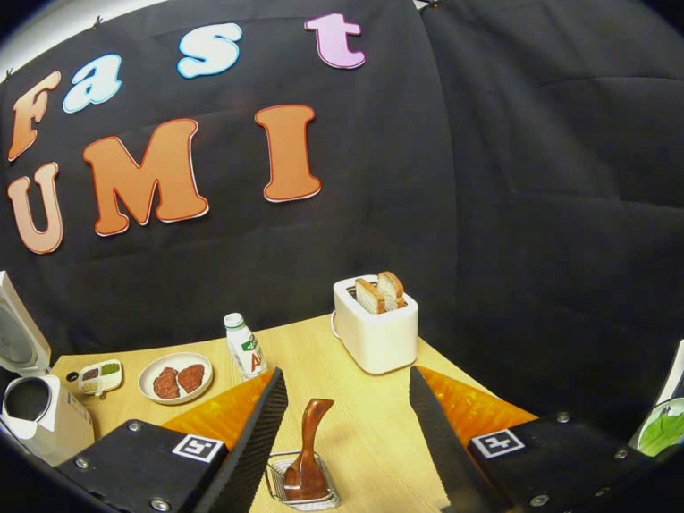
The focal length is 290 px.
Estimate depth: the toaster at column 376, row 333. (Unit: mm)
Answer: 503 mm
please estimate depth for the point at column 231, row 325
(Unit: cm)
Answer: 49.2 cm
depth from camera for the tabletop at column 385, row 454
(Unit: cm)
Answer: 34.2 cm
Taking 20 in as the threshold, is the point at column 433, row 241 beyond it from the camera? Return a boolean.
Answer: true
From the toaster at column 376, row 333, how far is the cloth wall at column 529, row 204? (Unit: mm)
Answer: 568 mm
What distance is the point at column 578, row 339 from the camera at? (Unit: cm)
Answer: 54.3 cm
